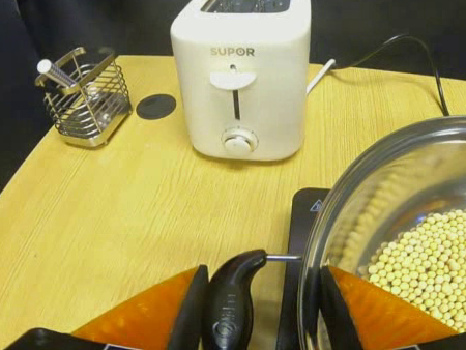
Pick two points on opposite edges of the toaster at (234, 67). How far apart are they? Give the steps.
Real size ≈ 10.6 cm
Edge pixels: (177, 67), (308, 67)
Size in pixels = 308 − 177 = 131 px
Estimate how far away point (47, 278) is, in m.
0.209
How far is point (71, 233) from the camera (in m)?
0.249
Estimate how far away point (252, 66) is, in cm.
24.9
